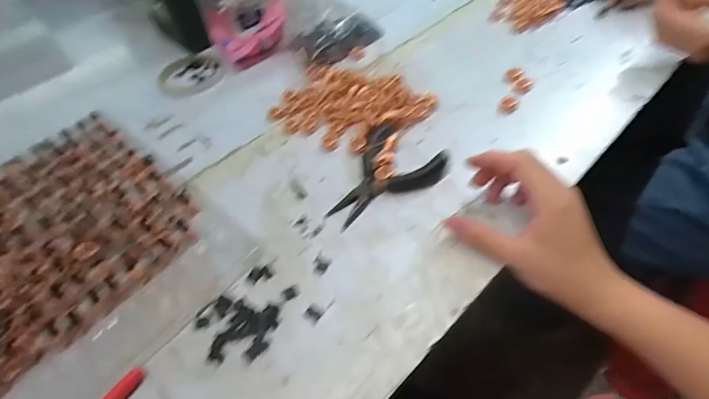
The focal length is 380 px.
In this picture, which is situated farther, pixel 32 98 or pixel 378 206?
pixel 32 98

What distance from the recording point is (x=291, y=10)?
0.546 m

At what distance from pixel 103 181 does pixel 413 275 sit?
13.69 inches

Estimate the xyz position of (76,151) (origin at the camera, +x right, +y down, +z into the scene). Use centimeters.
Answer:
(-32.2, -5.5, 44.1)

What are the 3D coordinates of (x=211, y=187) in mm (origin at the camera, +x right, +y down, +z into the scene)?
(-148, -12, 395)

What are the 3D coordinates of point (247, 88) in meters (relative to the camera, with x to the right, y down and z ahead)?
(-0.146, -0.150, 0.519)

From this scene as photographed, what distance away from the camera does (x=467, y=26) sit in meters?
0.563

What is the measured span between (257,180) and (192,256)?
0.100m

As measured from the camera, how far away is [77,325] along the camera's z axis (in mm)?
311

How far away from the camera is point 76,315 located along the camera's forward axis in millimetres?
313

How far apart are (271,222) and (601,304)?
0.279 m

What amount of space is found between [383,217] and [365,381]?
14.3cm

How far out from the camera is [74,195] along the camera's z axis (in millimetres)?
390

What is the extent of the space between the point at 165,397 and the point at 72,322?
0.107 meters

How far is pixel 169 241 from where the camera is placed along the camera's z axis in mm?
349

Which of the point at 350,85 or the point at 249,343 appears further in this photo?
the point at 350,85

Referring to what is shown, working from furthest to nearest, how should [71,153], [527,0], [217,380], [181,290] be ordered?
[527,0]
[71,153]
[181,290]
[217,380]

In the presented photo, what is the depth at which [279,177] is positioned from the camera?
1.318ft

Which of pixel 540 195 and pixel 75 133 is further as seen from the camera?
pixel 75 133

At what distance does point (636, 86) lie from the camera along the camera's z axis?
0.437m

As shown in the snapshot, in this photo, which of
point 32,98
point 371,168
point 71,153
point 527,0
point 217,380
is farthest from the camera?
point 32,98

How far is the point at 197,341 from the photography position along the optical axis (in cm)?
29.7

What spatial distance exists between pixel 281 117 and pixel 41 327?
0.986ft
